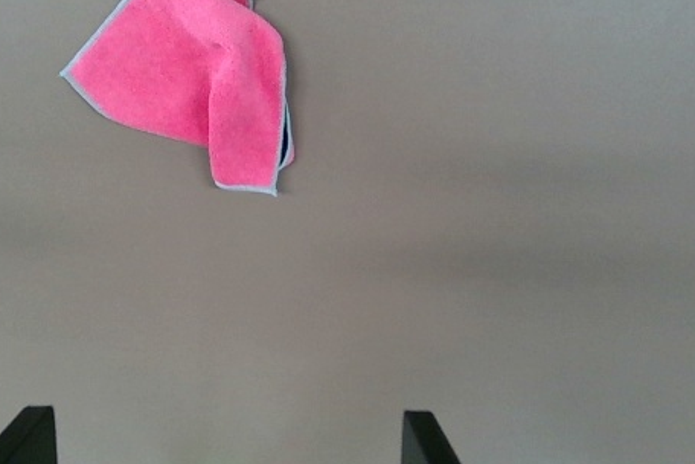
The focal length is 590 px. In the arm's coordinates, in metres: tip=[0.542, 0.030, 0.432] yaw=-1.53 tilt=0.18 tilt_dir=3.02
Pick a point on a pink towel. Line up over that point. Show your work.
Pink towel: pixel (183, 63)
Going straight down, the gripper lands at: (270, 141)
Gap right in the picture ≈ -0.080 m
Gap up in the picture ≈ 0.074 m
Picture right, in the arm's axes = (cos(yaw), sin(yaw)) = (cos(-1.53), sin(-1.53)) = (0.041, -0.999)
Picture up, in the arm's axes = (-sin(yaw), cos(yaw)) = (0.999, 0.041)
Move = gap right · picture right + gap up · picture up = -0.080 · (0.041, -0.999) + 0.074 · (0.999, 0.041) = (0.071, 0.083) m
New position = tip + move = (0.542, 0.030) + (0.071, 0.083) = (0.613, 0.113) m
Length of the move = √(0.071² + 0.083²) = 0.109 m
Lined up already (within 0.02 m)? 0.109 ≥ 0.02, so no
